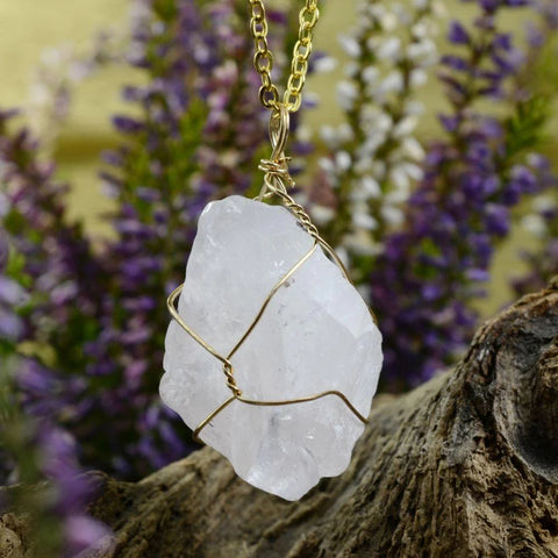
Give your best guess for how wide the raw crystal stone is. Roughly is fine.
2 cm
The gold wire wrap: how wide? Roughly is fine.
2 cm
